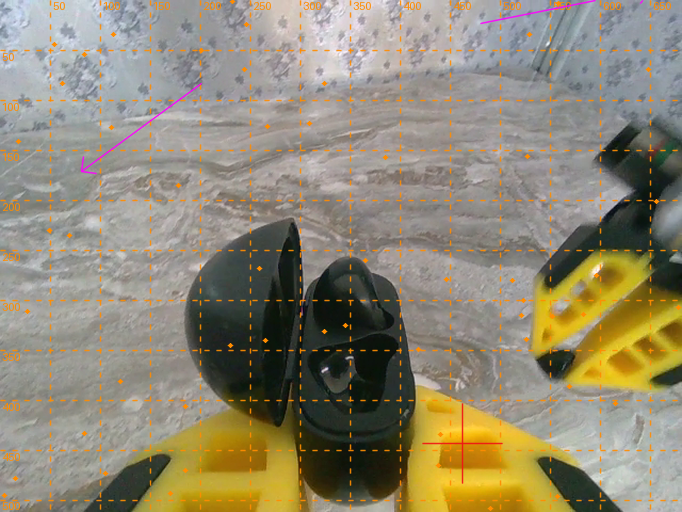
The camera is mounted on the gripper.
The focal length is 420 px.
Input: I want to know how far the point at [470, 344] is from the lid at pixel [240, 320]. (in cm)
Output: The distance of the point at [470, 344] from the lid at pixel [240, 320] is about 27.7 cm.
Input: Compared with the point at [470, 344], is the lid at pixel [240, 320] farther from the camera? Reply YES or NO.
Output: NO
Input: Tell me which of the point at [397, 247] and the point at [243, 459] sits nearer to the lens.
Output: Comparing the point at [397, 247] with the point at [243, 459], the nearer to the camera is the point at [243, 459].
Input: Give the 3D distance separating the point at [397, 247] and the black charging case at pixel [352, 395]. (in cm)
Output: The Euclidean distance from the point at [397, 247] to the black charging case at pixel [352, 395] measures 30.7 cm.
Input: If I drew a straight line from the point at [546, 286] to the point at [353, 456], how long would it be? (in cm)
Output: The point at [353, 456] lies at a distance from the point at [546, 286] of about 14.6 cm.
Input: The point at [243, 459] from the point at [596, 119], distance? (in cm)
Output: A string stretched from the point at [243, 459] to the point at [596, 119] would measure 73.4 cm.
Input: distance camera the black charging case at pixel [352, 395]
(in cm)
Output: The range from the camera to the black charging case at pixel [352, 395] is 7.0 cm.
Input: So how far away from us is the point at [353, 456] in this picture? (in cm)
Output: In camera coordinates, the point at [353, 456] has a depth of 6.0 cm.
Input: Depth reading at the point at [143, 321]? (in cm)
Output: The picture puts the point at [143, 321] at a depth of 28.5 cm.
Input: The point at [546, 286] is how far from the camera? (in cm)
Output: The camera is separated from the point at [546, 286] by 17.8 cm.
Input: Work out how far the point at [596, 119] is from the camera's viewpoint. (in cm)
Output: From where the picture was taken, the point at [596, 119] is about 63.4 cm away.
